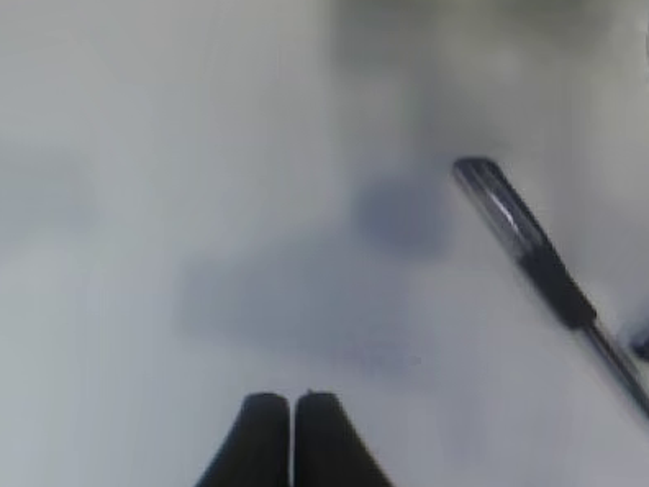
**Question:** What depth would a depth sensor at the camera report for the point at column 559, row 74?
**Answer:** It's 11 in away.

**Question:** Are the camera and the point at column 354, row 182 separated by more than 7 in?
**Answer:** yes

**Question:** Estimate depth: the point at column 163, row 340.
**Answer:** 9 in or so.

**Question:** Order the point at column 159, row 338 and the point at column 638, row 336 by distance to the camera: which is closest?
**Answer:** Closer: the point at column 159, row 338

**Question:** closer to camera: the point at column 81, row 330 or the point at column 643, row 191?
**Answer:** The nearer one is the point at column 81, row 330.

**Question:** how far is it the point at column 354, row 182 to the point at column 163, row 340
**Answer:** roughly 3 in

